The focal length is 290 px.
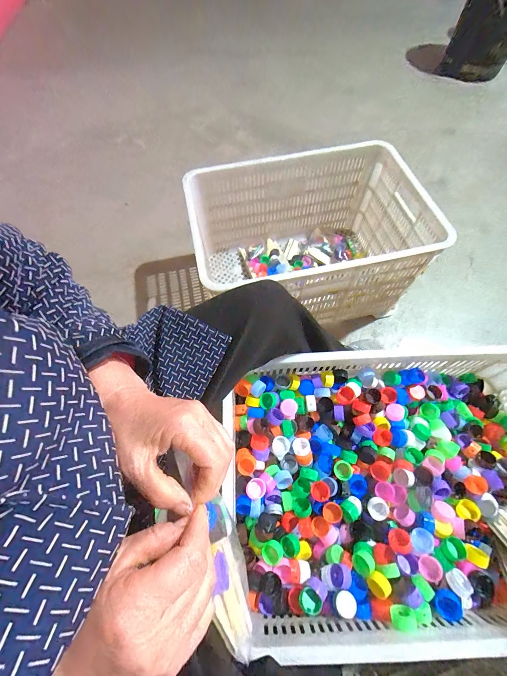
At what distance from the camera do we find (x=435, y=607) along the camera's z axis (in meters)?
0.423

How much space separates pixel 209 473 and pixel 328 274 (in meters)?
0.528

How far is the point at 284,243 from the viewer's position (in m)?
1.036

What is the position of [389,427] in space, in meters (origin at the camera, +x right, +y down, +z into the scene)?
(0.263, 0.173, 0.553)

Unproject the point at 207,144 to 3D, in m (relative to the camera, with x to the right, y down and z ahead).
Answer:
(-0.238, -1.008, 1.494)

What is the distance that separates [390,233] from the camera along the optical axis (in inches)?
33.46

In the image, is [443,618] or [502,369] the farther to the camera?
[502,369]

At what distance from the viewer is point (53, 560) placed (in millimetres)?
149

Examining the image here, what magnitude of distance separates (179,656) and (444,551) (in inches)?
19.13

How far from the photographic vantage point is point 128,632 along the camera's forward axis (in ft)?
0.505

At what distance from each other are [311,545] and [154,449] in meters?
0.434

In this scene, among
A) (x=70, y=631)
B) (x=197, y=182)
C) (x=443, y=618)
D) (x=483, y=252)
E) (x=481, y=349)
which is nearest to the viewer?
(x=70, y=631)

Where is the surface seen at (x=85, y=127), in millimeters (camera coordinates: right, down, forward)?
(-753, -942, 1285)

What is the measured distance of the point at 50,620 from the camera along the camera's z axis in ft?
0.461

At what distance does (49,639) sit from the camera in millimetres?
138

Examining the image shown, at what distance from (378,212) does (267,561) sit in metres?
0.974

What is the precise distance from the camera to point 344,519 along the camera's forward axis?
0.519m

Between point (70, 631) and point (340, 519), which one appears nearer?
point (70, 631)

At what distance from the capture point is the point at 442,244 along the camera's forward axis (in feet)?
2.132

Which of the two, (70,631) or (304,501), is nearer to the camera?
(70,631)

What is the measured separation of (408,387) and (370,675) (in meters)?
0.492

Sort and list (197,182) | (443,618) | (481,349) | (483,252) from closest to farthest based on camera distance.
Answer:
(443,618)
(481,349)
(197,182)
(483,252)

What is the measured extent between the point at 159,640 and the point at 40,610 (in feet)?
0.224
